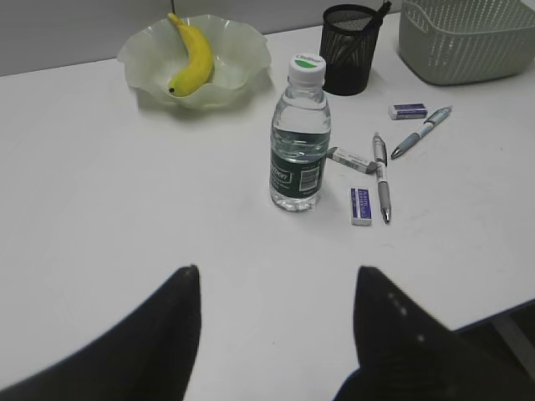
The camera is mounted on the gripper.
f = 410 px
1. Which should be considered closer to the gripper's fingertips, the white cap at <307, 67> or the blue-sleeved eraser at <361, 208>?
The white cap.
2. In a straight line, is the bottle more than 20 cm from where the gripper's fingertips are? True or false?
True.
